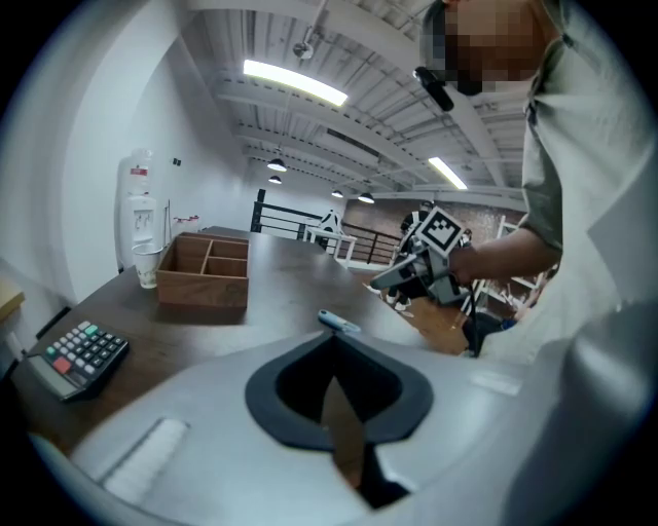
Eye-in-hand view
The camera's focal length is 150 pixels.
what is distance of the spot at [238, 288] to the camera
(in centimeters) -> I'd estimate 29.4 cm.
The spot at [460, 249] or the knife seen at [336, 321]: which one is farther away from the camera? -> the knife seen at [336, 321]
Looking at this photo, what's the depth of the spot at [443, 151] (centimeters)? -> 240.8 cm.
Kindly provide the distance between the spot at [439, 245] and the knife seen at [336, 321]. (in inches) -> About 9.9 in.
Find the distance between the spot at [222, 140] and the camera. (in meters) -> 2.669 m or so.
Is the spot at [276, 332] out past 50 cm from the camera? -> No
